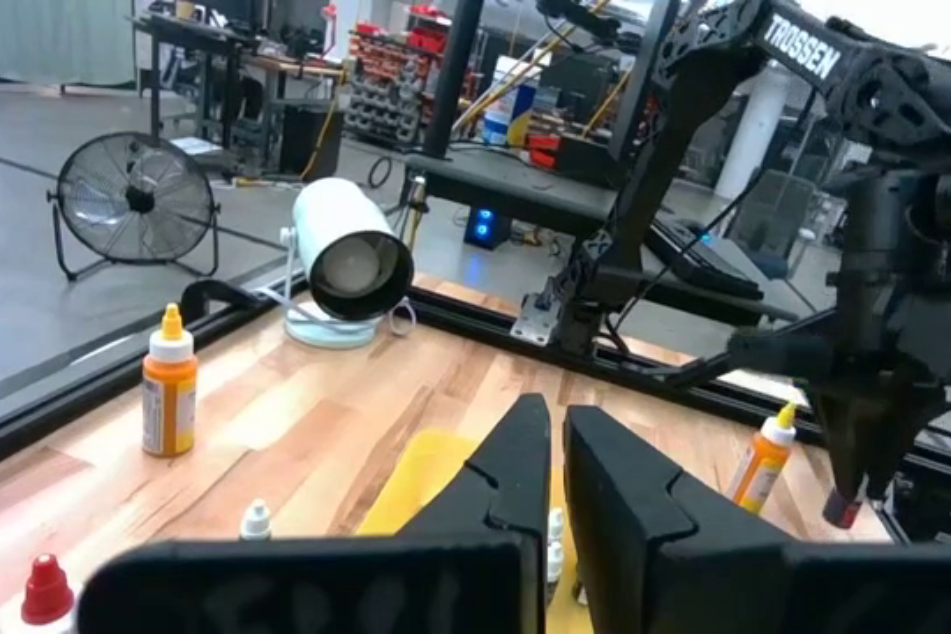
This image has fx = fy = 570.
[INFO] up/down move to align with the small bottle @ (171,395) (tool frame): 13.8cm down.
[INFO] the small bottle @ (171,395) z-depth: 41.8cm.
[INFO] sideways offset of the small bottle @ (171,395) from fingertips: 26.1cm to the left.
